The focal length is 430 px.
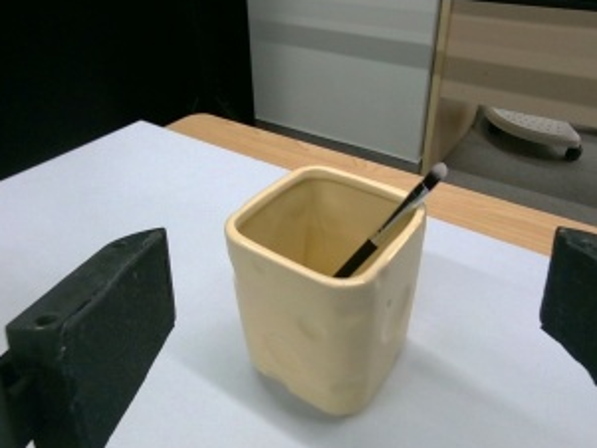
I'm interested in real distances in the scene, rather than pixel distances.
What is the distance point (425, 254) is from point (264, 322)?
0.580 feet

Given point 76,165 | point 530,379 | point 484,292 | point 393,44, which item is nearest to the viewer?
point 530,379

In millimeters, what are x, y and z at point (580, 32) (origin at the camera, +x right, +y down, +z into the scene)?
(736, -500, 1076)

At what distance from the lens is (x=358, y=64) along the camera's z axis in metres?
1.459

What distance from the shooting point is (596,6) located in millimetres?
781

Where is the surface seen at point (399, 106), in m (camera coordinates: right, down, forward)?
(0.349, -0.405, 1.459)

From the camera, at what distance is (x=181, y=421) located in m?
0.246

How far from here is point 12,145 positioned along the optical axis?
3.538ft

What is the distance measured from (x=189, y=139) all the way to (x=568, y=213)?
4.410 feet

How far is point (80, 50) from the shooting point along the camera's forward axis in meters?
1.129

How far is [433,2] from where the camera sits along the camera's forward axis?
1.230m

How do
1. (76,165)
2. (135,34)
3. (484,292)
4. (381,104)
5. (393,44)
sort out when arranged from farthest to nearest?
(381,104)
(393,44)
(135,34)
(76,165)
(484,292)

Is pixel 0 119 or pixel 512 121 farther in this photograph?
pixel 512 121

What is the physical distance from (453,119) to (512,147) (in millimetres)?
351

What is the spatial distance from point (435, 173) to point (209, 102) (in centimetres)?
142.3

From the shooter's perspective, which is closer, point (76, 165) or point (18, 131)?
point (76, 165)

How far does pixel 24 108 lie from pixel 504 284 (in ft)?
3.798

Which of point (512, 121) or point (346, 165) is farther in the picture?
point (512, 121)

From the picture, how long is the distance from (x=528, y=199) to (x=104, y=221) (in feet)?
4.730

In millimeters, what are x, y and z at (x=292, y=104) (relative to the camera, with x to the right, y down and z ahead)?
(-21, -475, 1704)

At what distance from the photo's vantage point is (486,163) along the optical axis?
166.6cm

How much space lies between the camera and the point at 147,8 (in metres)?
1.241

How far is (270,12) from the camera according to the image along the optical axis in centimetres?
154.2
